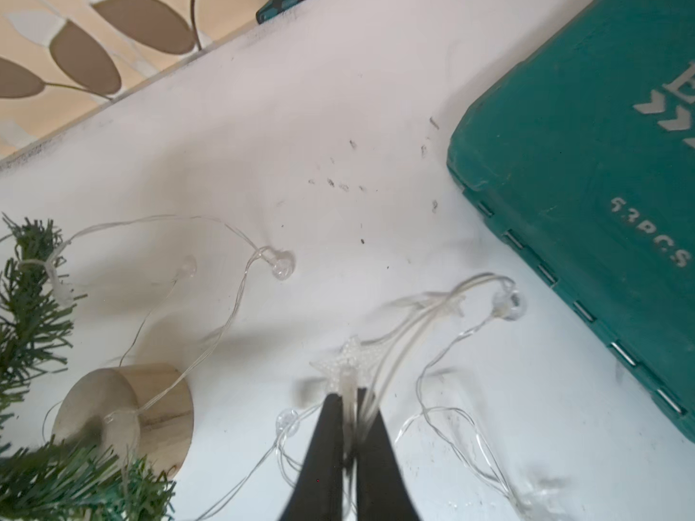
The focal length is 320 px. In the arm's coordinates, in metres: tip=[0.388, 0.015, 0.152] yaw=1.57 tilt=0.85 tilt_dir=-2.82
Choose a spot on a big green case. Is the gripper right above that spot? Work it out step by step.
Big green case: at (633, 184)
Where the gripper would land: (344, 411)
Error right in the image ≈ 0.125 m
Error up in the image ≈ 0.092 m
Image right, in the arm's axes = (cos(yaw), sin(yaw)) = (cos(1.57), sin(1.57)) = (0.001, 1.000)
Image up, in the arm's axes = (-sin(yaw), cos(yaw)) = (-1.000, 0.001)
Move = error right * image right + error up * image up = 0.125 * (0.001, 1.000) + 0.092 * (-1.000, 0.001) = (-0.092, 0.125) m
New position = tip + move = (0.388, 0.015) + (-0.092, 0.125) = (0.296, 0.140) m
Distance to move = sqrt((-0.092)^2 + 0.125^2) = 0.155 m
Lined up (within 0.02 m)? 0.155 >= 0.02, so no
